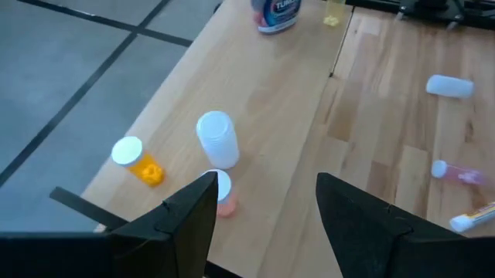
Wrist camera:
Compared with the jaws, the pink bottle at <445, 171> is off to the right.
For the fingertips to be even with the pink bottle at <445, 171>, the arm must advance 243mm.
The gap between the jaw tips and the white bottle at <215, 131> is about 113mm.
